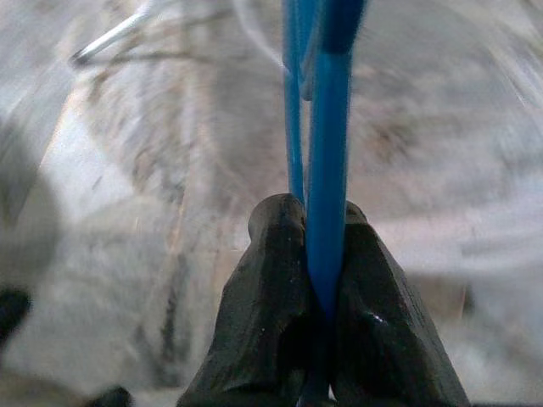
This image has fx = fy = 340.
Compare pixel (187, 179) with pixel (418, 101): which one is closer to the camera? pixel (187, 179)
Which one's nearer, pixel (318, 281) or pixel (145, 215)? pixel (318, 281)
How far is pixel (187, 179) to pixel (137, 136) in centimeters? about 15.9 centimetres
